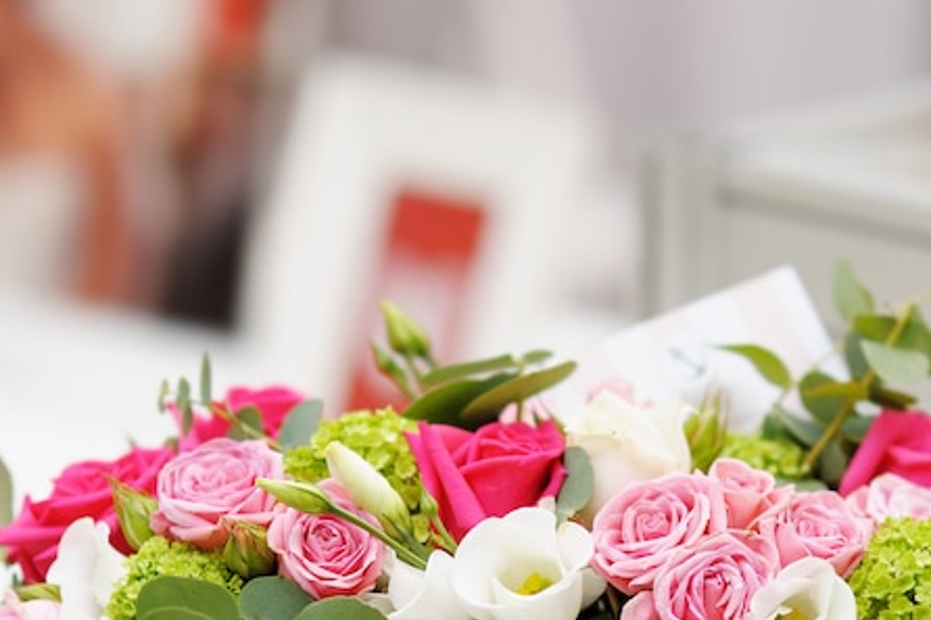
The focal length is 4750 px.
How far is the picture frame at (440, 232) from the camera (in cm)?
301.3
